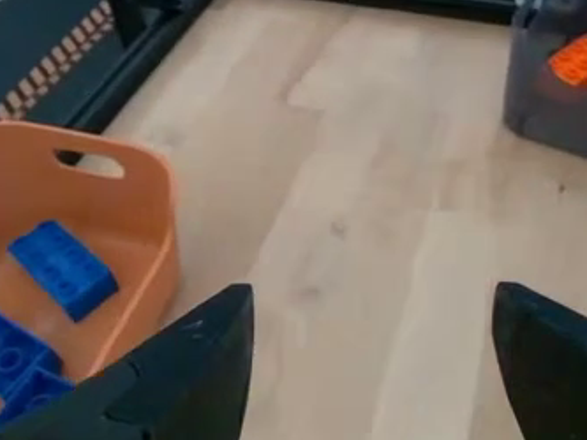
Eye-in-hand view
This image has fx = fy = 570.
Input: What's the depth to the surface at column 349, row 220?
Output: ~37.0 cm.
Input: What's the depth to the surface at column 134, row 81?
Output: ~47.0 cm.
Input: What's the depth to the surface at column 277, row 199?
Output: ~38.6 cm.
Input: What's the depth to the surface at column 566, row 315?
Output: ~8.8 cm.
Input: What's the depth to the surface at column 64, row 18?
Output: ~223.1 cm.
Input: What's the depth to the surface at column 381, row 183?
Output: ~38.8 cm.
